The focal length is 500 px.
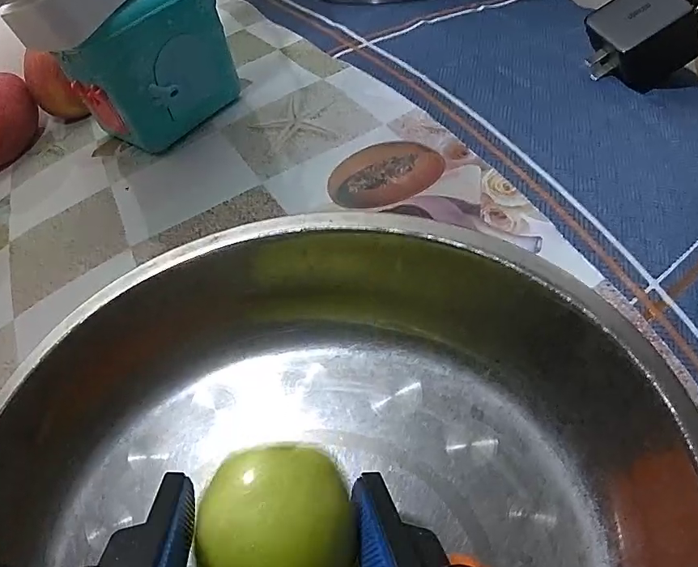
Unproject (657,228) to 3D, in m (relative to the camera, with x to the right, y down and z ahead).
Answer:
(0.133, -0.028, 0.183)

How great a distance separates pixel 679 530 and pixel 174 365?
6.53 inches

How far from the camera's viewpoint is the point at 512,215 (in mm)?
193

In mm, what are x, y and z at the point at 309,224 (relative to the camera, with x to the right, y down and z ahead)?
(-12, -19, 157)

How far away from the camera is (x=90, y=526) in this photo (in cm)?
13.4

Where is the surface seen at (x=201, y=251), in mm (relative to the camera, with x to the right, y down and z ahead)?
(-48, -11, 156)

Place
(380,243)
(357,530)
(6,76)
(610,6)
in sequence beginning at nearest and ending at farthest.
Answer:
1. (357,530)
2. (380,243)
3. (610,6)
4. (6,76)

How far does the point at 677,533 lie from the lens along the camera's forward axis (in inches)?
3.81

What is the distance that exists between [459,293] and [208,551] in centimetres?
10.2

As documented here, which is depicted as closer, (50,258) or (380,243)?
(380,243)

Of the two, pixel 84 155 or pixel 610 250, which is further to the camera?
pixel 84 155

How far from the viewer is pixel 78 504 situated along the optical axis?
138 millimetres

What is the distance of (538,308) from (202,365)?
0.363 feet

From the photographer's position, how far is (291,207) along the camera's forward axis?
0.686 ft

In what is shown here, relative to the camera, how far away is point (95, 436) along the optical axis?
14.9 cm

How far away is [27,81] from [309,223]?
275 mm

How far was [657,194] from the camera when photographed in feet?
0.64

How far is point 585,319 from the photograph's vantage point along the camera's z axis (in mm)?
129

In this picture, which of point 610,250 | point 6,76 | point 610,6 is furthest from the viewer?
point 6,76

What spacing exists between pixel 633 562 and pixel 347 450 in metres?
0.09

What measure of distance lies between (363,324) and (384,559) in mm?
88

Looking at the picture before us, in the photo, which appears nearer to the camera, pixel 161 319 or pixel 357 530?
pixel 357 530

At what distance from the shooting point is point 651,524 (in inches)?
4.14
